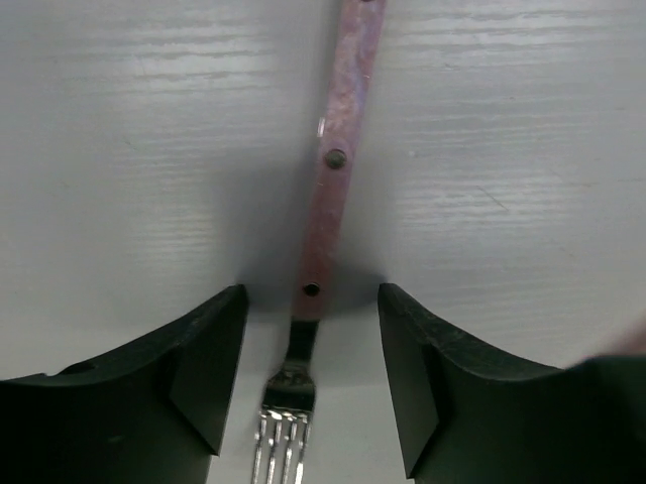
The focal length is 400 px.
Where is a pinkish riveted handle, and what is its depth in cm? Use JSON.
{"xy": [346, 123], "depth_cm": 12.6}
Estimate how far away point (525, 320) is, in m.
0.162
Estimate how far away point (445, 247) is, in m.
0.146
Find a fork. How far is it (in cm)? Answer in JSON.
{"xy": [286, 415], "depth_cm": 17.7}
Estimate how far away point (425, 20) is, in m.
0.115
